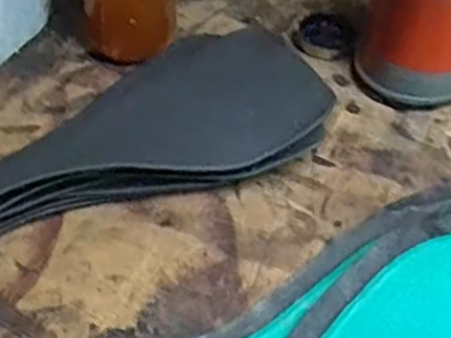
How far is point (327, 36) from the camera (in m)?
0.477
